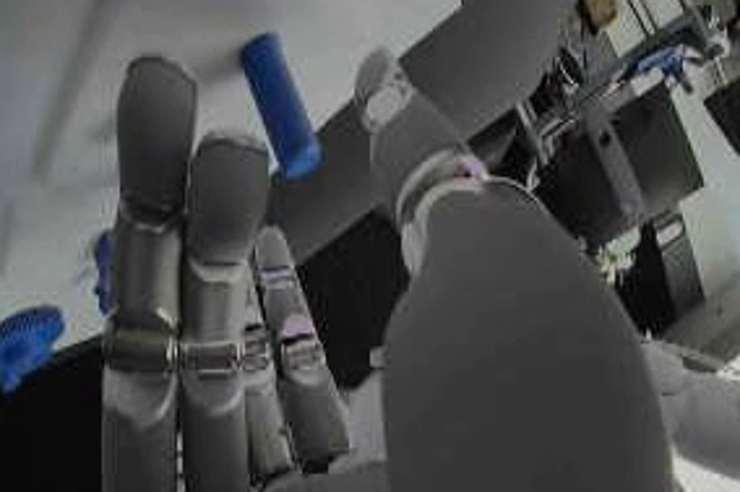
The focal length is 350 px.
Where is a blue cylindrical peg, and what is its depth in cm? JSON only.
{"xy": [282, 102], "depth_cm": 11.2}
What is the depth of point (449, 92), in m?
0.315
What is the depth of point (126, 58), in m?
0.088
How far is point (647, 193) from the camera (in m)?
0.848
